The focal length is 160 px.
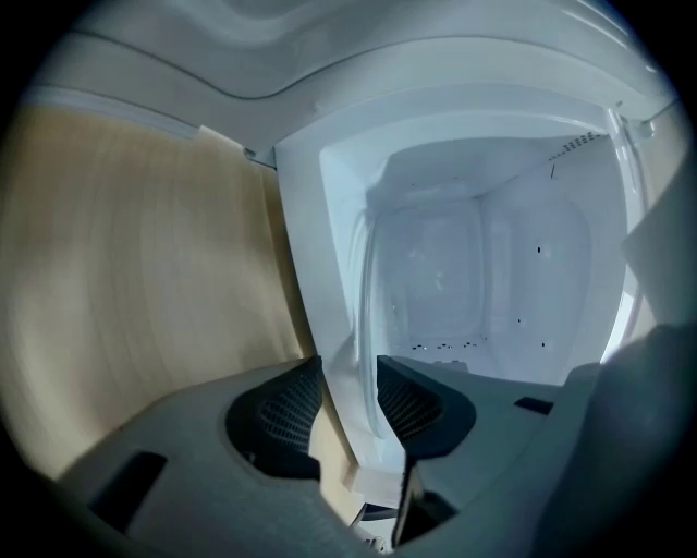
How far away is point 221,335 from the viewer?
6.6 centimetres

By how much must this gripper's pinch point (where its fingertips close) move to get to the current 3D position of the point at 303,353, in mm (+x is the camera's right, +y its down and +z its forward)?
(-43, 7, 7)

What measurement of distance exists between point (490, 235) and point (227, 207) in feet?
1.130

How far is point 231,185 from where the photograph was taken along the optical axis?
0.073 m

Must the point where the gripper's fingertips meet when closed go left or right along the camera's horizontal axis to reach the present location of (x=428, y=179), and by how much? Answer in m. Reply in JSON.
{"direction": "right", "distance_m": 0.096}

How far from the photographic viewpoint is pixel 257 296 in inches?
3.48

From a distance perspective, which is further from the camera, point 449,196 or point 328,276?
point 449,196

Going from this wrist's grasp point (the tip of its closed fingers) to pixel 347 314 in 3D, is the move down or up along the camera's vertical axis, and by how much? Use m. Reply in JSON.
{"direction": "up", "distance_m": 0.032}

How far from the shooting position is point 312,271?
0.287ft

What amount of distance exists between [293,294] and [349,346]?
0.176 feet

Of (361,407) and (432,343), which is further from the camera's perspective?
(432,343)

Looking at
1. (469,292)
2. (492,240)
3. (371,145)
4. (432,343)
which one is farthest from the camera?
(432,343)

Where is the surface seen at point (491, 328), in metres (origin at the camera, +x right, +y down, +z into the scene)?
(0.271, 0.100, 0.244)

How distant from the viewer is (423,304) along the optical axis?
31.9cm

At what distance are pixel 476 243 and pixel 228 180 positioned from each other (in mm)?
354

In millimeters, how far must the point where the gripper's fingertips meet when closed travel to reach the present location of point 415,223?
262

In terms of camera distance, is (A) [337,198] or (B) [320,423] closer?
(A) [337,198]

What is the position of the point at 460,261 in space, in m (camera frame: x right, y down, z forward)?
(0.209, -0.029, 0.273)

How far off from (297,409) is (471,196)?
355 millimetres

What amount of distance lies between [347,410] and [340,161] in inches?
6.93

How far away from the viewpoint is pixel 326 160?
0.238ft

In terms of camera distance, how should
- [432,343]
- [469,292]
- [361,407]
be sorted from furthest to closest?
[432,343] > [469,292] > [361,407]

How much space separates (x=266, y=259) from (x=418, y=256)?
0.280m

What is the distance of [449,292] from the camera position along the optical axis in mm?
294

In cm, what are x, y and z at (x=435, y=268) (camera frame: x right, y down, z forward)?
(16.7, -1.5, 29.6)

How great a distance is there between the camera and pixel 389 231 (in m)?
0.287

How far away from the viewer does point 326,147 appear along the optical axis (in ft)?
0.222
